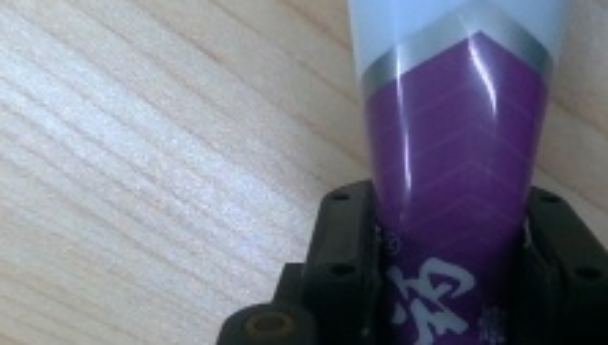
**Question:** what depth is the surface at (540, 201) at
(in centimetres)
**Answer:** 10.3cm

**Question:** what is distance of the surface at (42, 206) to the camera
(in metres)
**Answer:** 0.124m

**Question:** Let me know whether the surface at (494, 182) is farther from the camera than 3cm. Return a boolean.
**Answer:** true

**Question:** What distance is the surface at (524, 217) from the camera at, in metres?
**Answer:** 0.081m

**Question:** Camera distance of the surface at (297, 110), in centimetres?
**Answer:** 11.4cm

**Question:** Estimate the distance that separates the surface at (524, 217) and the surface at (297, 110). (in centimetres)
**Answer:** 4.9cm

